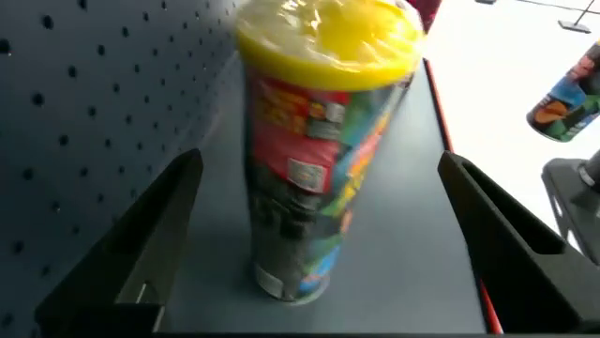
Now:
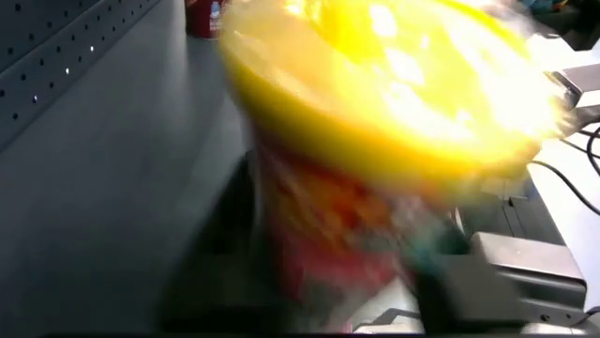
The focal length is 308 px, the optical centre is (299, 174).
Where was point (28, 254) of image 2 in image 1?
[222, 292]
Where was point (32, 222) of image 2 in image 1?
[217, 261]
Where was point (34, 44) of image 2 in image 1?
[196, 103]
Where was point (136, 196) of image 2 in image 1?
hidden
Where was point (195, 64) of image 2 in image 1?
hidden
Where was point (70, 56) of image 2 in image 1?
[212, 108]
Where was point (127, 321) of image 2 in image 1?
out of view
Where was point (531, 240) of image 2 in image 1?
out of view
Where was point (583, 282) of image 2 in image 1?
out of view
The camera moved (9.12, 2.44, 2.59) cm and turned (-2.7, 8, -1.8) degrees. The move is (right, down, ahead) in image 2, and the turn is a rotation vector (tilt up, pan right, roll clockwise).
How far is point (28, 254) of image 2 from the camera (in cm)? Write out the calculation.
Match in image 1: (222, 292)
Lens distortion: small
Without the rotation = (222, 292) rotated by (2.7, -8, 1.8) degrees = (172, 277)
Parallax in x = 172 - 28 = 144 px
Pixels from centre = 172 - 299 = -127 px
Depth = (focal length × move right - pixels from centre × move ahead) / parallax = (308 × 9.12 - (-127) × 2.59) / 144 = (2808.96 - (-328.93)) / 144 = 3137.89 / 144 = 21.8 cm
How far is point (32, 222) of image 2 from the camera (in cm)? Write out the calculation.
Match in image 1: (217, 261)
Lens distortion: small
Without the rotation = (217, 261) rotated by (2.7, -8, 1.8) degrees = (168, 246)
Parallax in x = 168 - 32 = 136 px
Pixels from centre = 168 - 299 = -131 px
Depth = (focal length × move right - pixels from centre × move ahead) / parallax = (308 × 9.12 - (-131) × 2.59) / 136 = (2808.96 - (-339.29)) / 136 = 3148.25 / 136 = 23.1 cm
